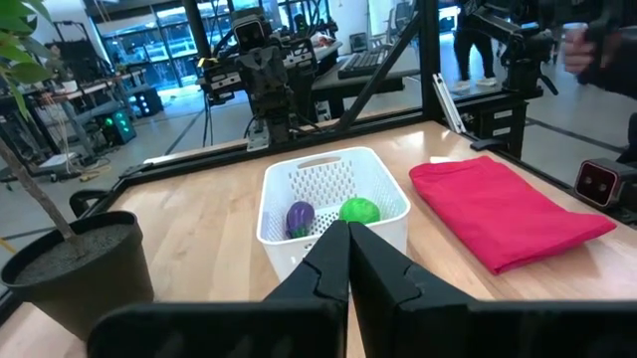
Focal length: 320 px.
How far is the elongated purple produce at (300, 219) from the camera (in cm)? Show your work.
Real size ≈ 3.3 cm
Edge pixels: (286, 219), (311, 220)
Apparent size = √((311 - 286)² + (220 - 219)²) = 25 px
Depth = focal length · real size / apparent size = 320 · 3.3 / 25 = 42.2 cm
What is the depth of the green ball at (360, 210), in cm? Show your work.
Real size ≈ 4.8 cm
Edge pixels: (339, 210), (379, 210)
Apparent size = 379 - 339 = 40 px
Depth = focal length · real size / apparent size = 320 · 4.8 / 40 = 38.4 cm
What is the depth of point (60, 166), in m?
3.53
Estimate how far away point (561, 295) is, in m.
0.28
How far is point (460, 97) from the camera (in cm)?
82.1
